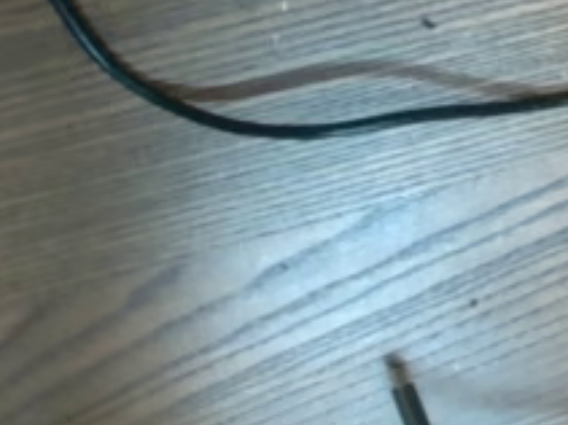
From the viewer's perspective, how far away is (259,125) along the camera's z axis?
28.9 centimetres

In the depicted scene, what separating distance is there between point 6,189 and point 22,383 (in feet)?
0.262

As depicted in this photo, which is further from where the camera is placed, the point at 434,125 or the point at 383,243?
the point at 383,243

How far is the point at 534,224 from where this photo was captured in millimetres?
317

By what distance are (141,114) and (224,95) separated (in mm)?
27

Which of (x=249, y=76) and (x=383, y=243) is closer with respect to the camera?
(x=249, y=76)

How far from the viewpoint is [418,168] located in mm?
302

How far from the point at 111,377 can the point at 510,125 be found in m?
0.172

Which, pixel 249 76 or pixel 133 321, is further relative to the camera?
pixel 133 321

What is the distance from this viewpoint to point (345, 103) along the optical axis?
0.287 meters

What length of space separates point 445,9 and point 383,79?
0.100 feet

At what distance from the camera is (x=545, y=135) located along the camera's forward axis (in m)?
0.298

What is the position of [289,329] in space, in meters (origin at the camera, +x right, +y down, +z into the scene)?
(0.003, 0.043, 0.333)

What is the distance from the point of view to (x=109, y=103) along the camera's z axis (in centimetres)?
28.3

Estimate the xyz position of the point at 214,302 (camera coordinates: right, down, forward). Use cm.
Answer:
(-2.4, 3.2, 32.5)

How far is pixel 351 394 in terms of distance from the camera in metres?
0.352

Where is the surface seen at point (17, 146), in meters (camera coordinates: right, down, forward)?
(-0.082, -0.021, 0.289)

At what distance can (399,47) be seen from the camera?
278 mm

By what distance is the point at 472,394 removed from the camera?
35.7cm

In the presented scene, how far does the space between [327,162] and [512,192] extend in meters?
0.069

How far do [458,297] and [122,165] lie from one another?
0.133 meters
